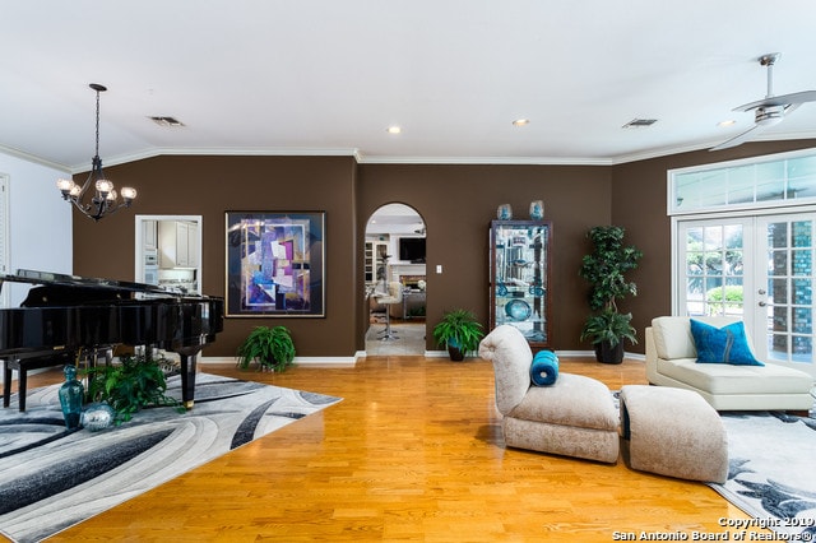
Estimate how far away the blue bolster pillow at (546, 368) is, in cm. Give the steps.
Edge pixels: (544, 349), (544, 387)
Actual size ≈ 26.1 cm
Apparent size = 387 - 349 = 38 px
Focal length ≈ 380 px
Distance = focal length * actual size / apparent size = 380 * 26.1 / 38 = 261.0 cm
